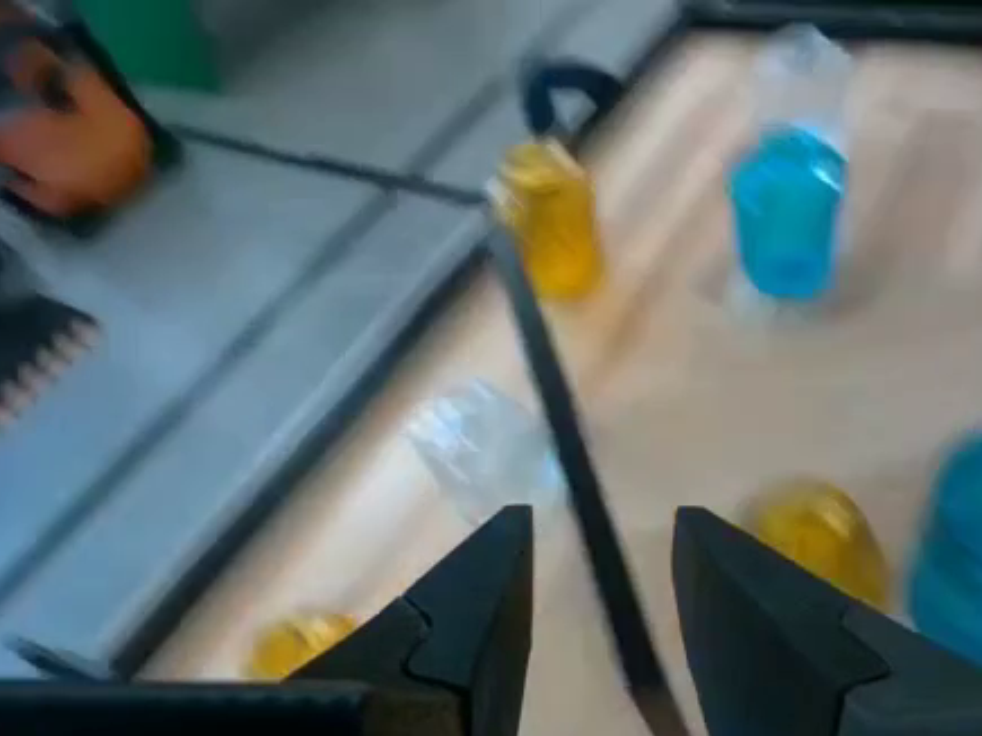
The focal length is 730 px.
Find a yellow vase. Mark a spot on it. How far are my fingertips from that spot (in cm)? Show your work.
Where the fingertips would meet: pixel (614, 541), depth: about 11.0 cm
Yellow vase: pixel (804, 520), depth: about 22.6 cm
Ahead = object depth - fingertip depth = 22.6 - 11.0 = 11.6 cm
Right of the fingertips: about 7.0 cm
Down from the fingertips: about 1.4 cm
Total distance = sqrt(ahead^2 + right^2 + down^2) = sqrt(11.6^2 + 7.0^2 + 1.4^2) = 13.6 cm
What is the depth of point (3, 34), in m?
2.286
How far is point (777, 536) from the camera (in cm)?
22.7
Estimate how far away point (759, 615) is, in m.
0.074
